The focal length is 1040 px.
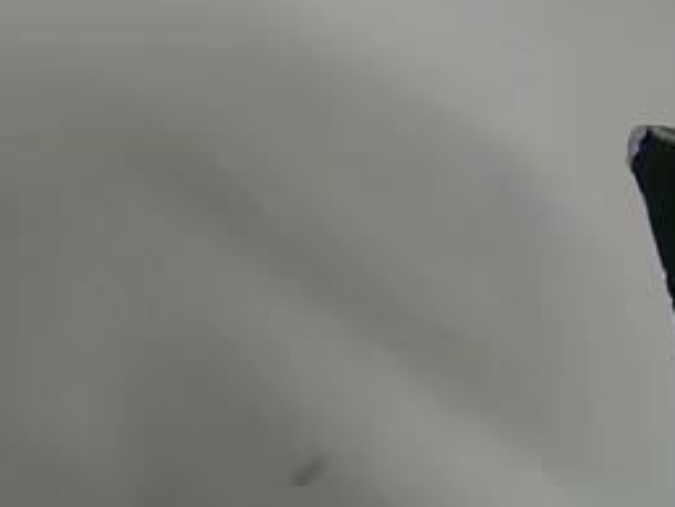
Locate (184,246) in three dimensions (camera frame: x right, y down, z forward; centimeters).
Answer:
(-2.3, -0.1, 15.3)

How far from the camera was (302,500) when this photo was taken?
13.8 cm

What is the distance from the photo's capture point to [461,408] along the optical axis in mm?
135

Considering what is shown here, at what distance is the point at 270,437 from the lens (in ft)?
0.47

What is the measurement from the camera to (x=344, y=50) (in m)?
0.16

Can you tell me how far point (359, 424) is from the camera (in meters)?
0.14

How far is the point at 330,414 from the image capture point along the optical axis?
142mm

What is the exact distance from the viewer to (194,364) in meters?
0.14

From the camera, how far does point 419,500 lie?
0.13 m

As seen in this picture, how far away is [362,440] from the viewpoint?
0.457 feet
